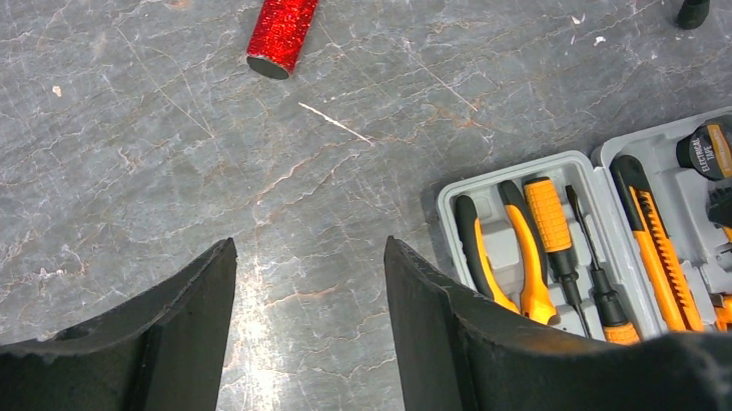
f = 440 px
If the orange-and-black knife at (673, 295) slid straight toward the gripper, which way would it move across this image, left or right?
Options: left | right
left
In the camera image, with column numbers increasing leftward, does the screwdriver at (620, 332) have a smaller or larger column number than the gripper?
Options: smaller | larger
smaller
